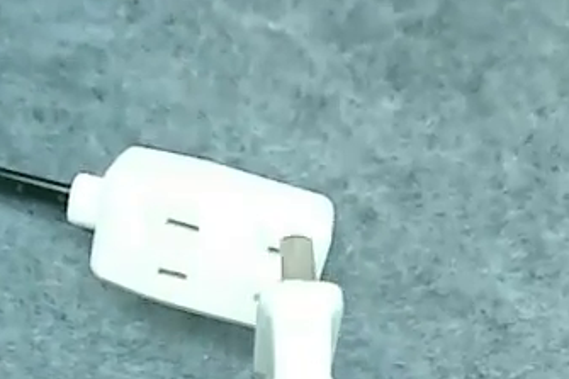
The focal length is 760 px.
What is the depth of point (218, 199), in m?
0.156
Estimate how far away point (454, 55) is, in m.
0.159
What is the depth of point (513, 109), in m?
0.164
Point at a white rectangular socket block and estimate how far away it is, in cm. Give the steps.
Position in the image: (189, 228)
Opposite edges: (174, 307), (217, 163)
Size in pixels = sqrt((217 - 174)^2 + (307 - 163)^2) = 150 px
Actual size ≈ 3.3 cm
Distance from the camera = focal length * actual size / size in pixels = 760 * 3.3 / 150 = 16.7 cm
